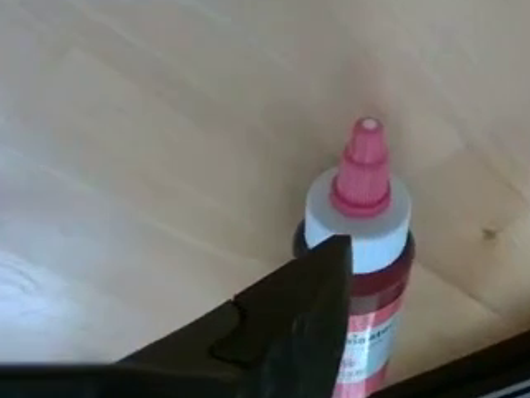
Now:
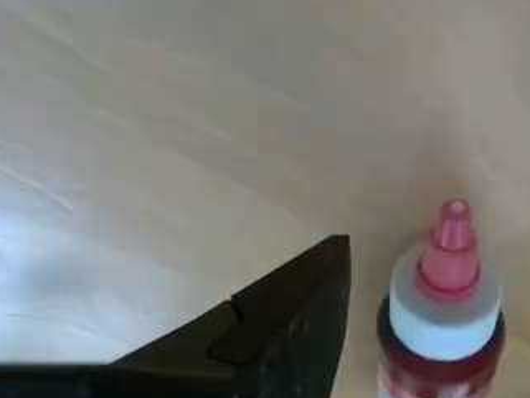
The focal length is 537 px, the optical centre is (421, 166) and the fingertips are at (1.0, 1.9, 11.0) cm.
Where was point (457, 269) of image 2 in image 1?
[369, 184]
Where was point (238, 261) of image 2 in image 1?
[149, 175]
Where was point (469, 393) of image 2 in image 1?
[380, 308]
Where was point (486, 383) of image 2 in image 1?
[396, 299]
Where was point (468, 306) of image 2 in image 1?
[379, 221]
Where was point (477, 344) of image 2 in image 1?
[388, 258]
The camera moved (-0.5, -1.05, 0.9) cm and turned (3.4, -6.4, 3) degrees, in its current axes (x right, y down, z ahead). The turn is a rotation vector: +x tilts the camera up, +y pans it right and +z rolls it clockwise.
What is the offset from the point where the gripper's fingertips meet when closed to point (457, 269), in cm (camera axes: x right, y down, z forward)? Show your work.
In image 1: (369, 184)
Lens distortion: small
Without the rotation = (369, 184) rotated by (-3.4, 6.4, -3) degrees = (431, 217)
Disparity in y = 217 - 269 = -52 px
Pixels from centre = 217 - 166 = 51 px
Depth = (focal length * move down - pixels from centre * move ahead) / disparity = (537 * (-1.05) - 51 * 0.9) / (-52) = (-563.85 - 45.9) / (-52) = -609.75 / (-52) = 11.7 cm
Right of the camera = (x - centre x) * depth / focal length = (457 - 421) * 11.7 / 537 = 0.8 cm
Down from the camera = (y - centre y) * depth / focal length = (269 - 166) * 11.7 / 537 = 2.2 cm
Offset = (right, down, depth) - fingertips = (0.8, 2.2, 11.7) - (1.0, 1.9, 11.0) = (-0.2, 0.3, 0.7) cm
Would the fingertips close on that exact spot? maybe
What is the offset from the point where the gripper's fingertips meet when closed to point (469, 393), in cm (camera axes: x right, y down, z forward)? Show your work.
In image 1: (380, 308)
Lens distortion: small
Without the rotation = (380, 308) rotated by (-3.4, 6.4, -3) degrees = (448, 343)
Disparity in y = 343 - 393 = -50 px
Pixels from centre = 343 - 166 = 177 px
Depth = (focal length * move down - pixels from centre * move ahead) / disparity = (537 * (-1.05) - 177 * 0.9) / (-50) = (-563.85 - 159.3) / (-50) = -723.15 / (-50) = 14.5 cm
Right of the camera = (x - centre x) * depth / focal length = (469 - 421) * 14.5 / 537 = 1.3 cm
Down from the camera = (y - centre y) * depth / focal length = (393 - 166) * 14.5 / 537 = 6.1 cm
Offset = (right, down, depth) - fingertips = (1.3, 6.1, 14.5) - (1.0, 1.9, 11.0) = (0.3, 4.2, 3.5) cm
Would the fingertips close on that exact spot? no
